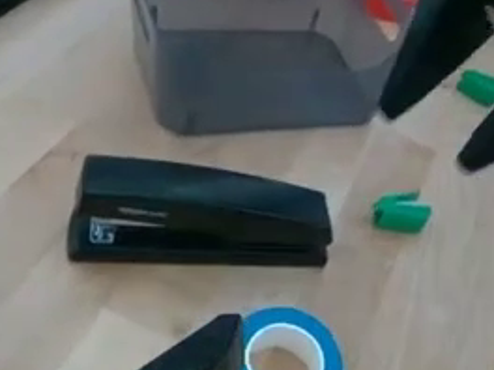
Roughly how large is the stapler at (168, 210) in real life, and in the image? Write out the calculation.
Real size ≈ 14.4 cm
Edge pixels: (74, 208), (328, 215)
Size in pixels = sqrt((328 - 74)^2 + (215 - 208)^2) = 254 px
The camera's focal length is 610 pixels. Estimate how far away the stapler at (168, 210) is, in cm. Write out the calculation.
Distance = focal length * real size / size in pixels = 610 * 14.4 / 254 = 34.6 cm
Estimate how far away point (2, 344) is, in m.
0.306
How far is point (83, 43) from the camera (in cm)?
46.5
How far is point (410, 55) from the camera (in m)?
0.262
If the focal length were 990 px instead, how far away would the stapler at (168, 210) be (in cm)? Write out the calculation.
Distance = focal length * real size / size in pixels = 990 * 14.4 / 254 = 56.1 cm
